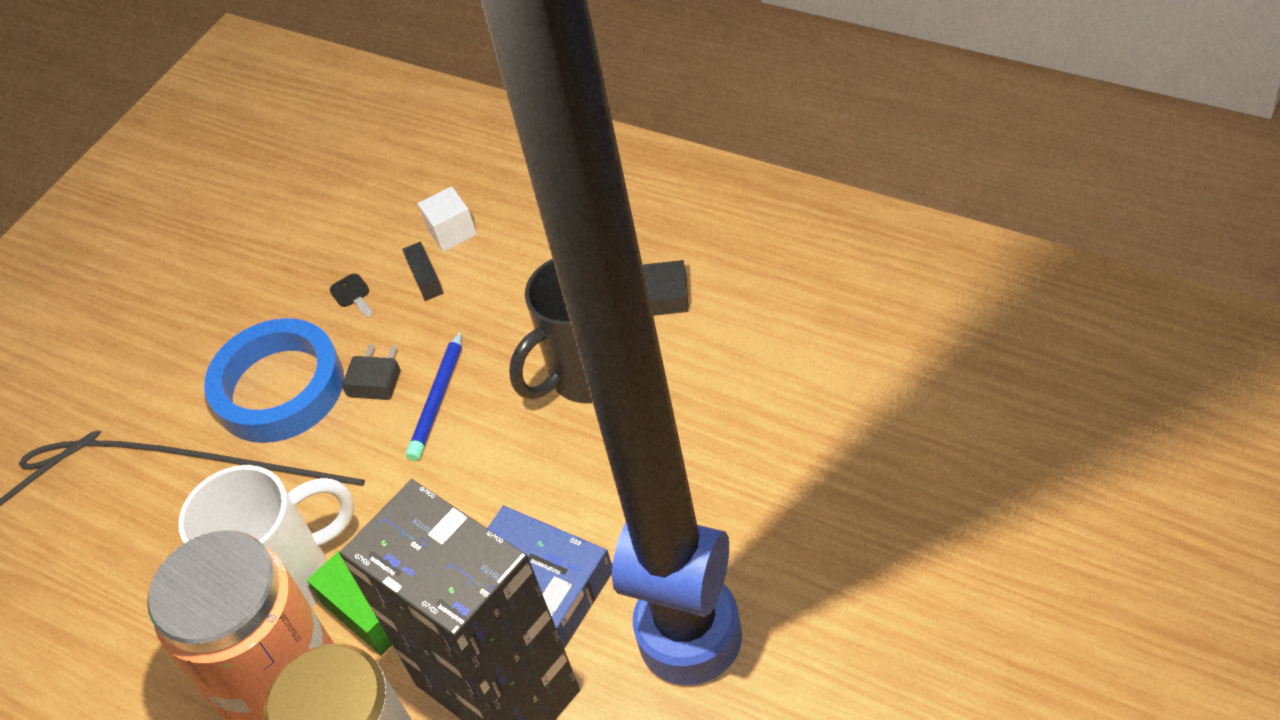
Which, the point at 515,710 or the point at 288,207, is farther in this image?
the point at 288,207

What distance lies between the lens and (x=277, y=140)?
1368mm

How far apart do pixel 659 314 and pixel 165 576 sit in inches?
16.92

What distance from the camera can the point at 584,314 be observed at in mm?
708

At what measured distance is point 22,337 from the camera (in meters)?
1.26

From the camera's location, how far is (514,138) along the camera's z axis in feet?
4.34

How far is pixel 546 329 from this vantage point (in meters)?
1.07

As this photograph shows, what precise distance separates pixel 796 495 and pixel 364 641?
12.39 inches

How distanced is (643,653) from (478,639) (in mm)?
156

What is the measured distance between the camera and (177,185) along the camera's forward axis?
1.35 m

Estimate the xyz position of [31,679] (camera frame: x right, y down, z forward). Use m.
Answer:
(-0.425, 0.223, 1.050)

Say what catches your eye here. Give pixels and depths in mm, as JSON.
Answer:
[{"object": "jar", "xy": [231, 618], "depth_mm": 896}]

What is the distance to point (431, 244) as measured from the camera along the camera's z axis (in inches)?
49.50

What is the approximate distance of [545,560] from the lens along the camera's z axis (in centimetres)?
101.4

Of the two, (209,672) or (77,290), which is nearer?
(209,672)

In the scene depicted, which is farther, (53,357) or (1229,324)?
(53,357)

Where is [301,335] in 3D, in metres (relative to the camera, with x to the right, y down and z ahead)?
(-0.266, -0.019, 1.182)

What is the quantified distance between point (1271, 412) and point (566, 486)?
0.49 meters
